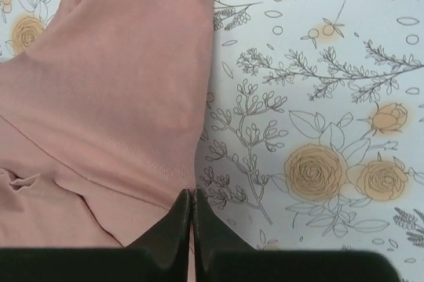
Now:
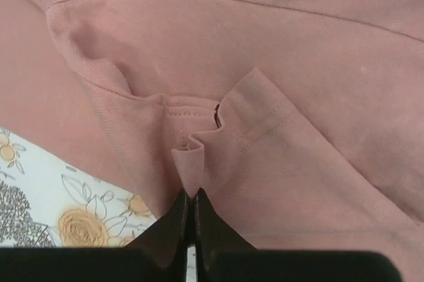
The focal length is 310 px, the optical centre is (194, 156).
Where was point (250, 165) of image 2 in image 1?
out of view
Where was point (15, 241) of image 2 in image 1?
out of view
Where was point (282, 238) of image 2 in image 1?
out of view
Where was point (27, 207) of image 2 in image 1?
out of view
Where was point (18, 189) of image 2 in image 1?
out of view
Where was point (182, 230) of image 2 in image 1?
on the gripper
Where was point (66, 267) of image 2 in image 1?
on the gripper
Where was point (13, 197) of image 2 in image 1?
out of view
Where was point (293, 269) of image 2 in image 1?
on the gripper
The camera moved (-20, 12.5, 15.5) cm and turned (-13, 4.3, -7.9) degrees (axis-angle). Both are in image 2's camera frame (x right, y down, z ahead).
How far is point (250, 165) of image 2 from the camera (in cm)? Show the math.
Same point in image 1: out of view, so can't triangulate
Depth by eye ≈ 16.6 cm
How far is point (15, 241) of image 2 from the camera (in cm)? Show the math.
Same point in image 1: out of view, so can't triangulate
Depth by eye ≈ 23.8 cm
